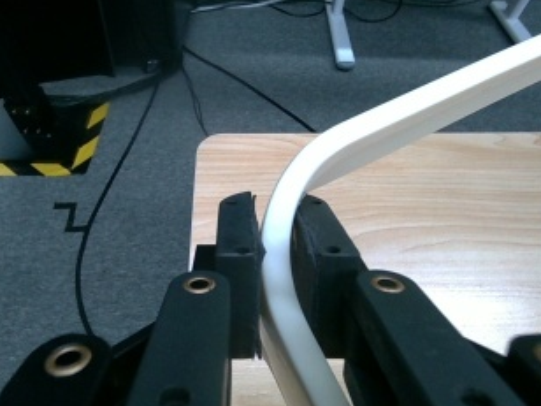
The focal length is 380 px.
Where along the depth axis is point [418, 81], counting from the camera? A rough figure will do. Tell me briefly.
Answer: Around 146 centimetres.
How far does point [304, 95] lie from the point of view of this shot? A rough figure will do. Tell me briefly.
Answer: Maybe 137 centimetres.
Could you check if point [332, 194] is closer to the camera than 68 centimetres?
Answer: Yes
